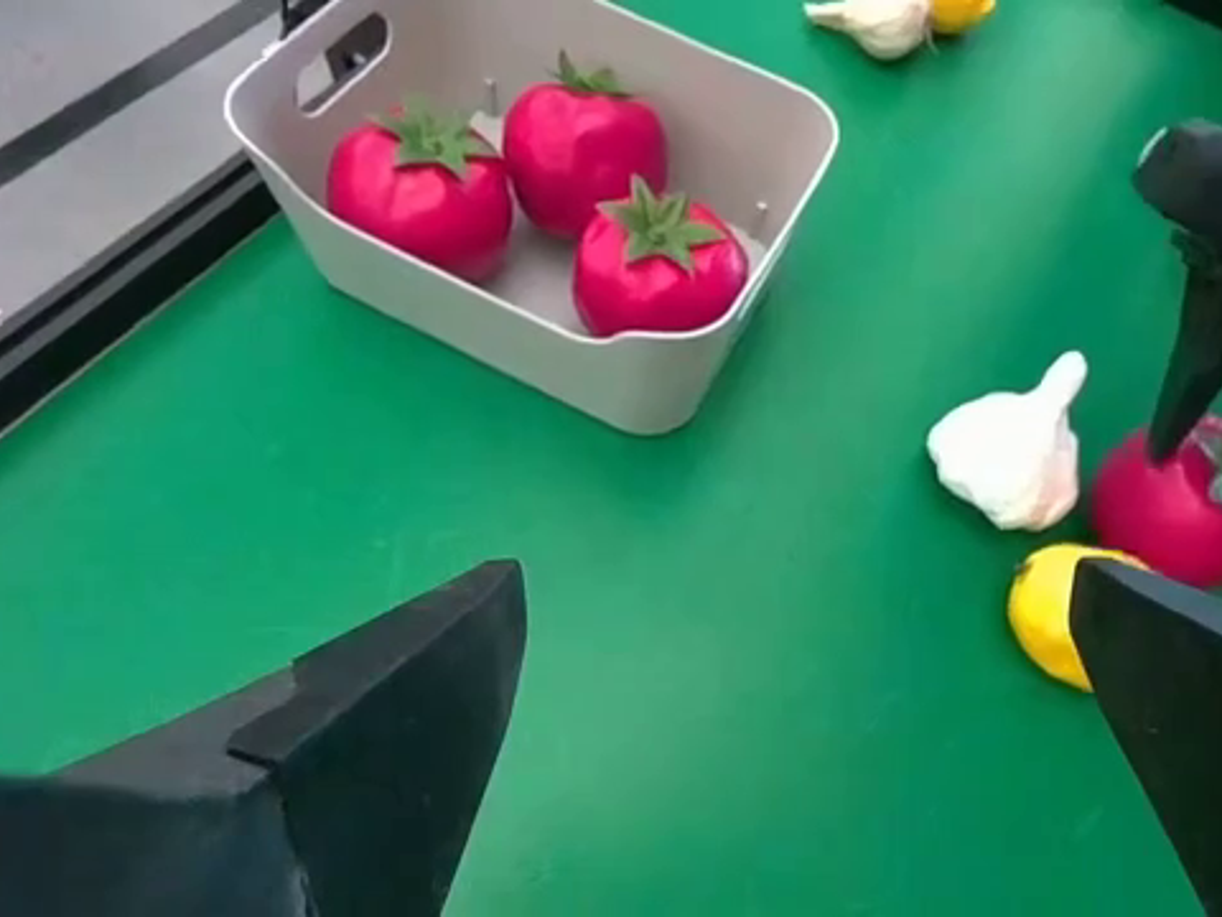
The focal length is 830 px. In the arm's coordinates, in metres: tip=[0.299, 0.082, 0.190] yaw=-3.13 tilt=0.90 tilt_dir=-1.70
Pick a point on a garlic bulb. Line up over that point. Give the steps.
Garlic bulb: pixel (1001, 444)
Spot straight below the gripper: (655, 819)
Gap right in the picture ~ 0.125 m
Gap up in the picture ~ 0.132 m
Picture right, in the arm's axes = (cos(yaw), sin(yaw)) = (cos(-3.13), sin(-3.13)) = (-1.000, -0.012)
Picture up, in the arm's axes = (-sin(yaw), cos(yaw)) = (0.012, -1.000)
Move = gap right * picture right + gap up * picture up = 0.125 * (-1.000, -0.012) + 0.132 * (0.012, -1.000) = (-0.123, -0.134) m
Target = tip + move = (0.299, 0.082) + (-0.123, -0.134) = (0.176, -0.052) m
Length of the move = sqrt((-0.123)**2 + (-0.134)**2) = 0.182 m
Lined up already (within 0.02 m)? 0.182 >= 0.02, so no
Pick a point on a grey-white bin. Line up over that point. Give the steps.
Grey-white bin: pixel (752, 128)
Spot straight below the gripper: (655, 819)
Gap right in the picture ~ 0.022 m
Gap up in the picture ~ 0.261 m
Picture right, in the arm's axes = (cos(yaw), sin(yaw)) = (cos(-3.13), sin(-3.13)) = (-1.000, -0.012)
Picture up, in the arm's axes = (-sin(yaw), cos(yaw)) = (0.012, -1.000)
Move = gap right * picture right + gap up * picture up = 0.022 * (-1.000, -0.012) + 0.261 * (0.012, -1.000) = (-0.019, -0.261) m
Target = tip + move = (0.299, 0.082) + (-0.019, -0.261) = (0.280, -0.179) m
Length of the move = sqrt((-0.019)**2 + (-0.261)**2) = 0.262 m
Lined up already (within 0.02 m)? 0.262 >= 0.02, so no
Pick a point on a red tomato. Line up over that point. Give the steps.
Red tomato: pixel (418, 189)
Spot straight below the gripper: (655, 819)
Gap right in the picture ~ -0.104 m
Gap up in the picture ~ 0.205 m
Picture right, in the arm's axes = (cos(yaw), sin(yaw)) = (cos(-3.13), sin(-3.13)) = (-1.000, -0.012)
Picture up, in the arm's axes = (-sin(yaw), cos(yaw)) = (0.012, -1.000)
Move = gap right * picture right + gap up * picture up = -0.104 * (-1.000, -0.012) + 0.205 * (0.012, -1.000) = (0.106, -0.204) m
Target = tip + move = (0.299, 0.082) + (0.106, -0.204) = (0.405, -0.122) m
Length of the move = sqrt(0.106**2 + (-0.204)**2) = 0.230 m
Lined up already (within 0.02 m)? 0.230 >= 0.02, so no
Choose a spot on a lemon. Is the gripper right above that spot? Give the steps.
Lemon: pixel (1039, 589)
Spot straight below the gripper: (655, 819)
Gap right in the picture ~ 0.133 m
Gap up in the picture ~ 0.075 m
Picture right, in the arm's axes = (cos(yaw), sin(yaw)) = (cos(-3.13), sin(-3.13)) = (-1.000, -0.012)
Picture up, in the arm's axes = (-sin(yaw), cos(yaw)) = (0.012, -1.000)
Move = gap right * picture right + gap up * picture up = 0.133 * (-1.000, -0.012) + 0.075 * (0.012, -1.000) = (-0.132, -0.077) m
Target = tip + move = (0.299, 0.082) + (-0.132, -0.077) = (0.167, 0.005) m
Length of the move = sqrt((-0.132)**2 + (-0.077)**2) = 0.153 m
Lined up (within 0.02 m)? 0.153 >= 0.02, so no
